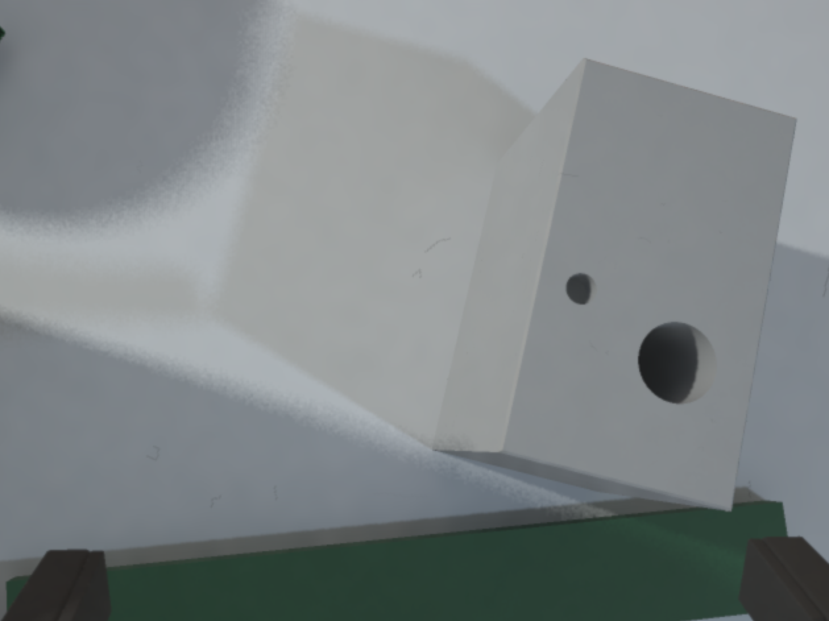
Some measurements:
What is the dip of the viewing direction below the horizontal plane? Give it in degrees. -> about 77°
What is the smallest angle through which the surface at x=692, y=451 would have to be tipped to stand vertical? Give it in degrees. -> about 90°
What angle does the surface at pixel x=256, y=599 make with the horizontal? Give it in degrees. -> about 0°
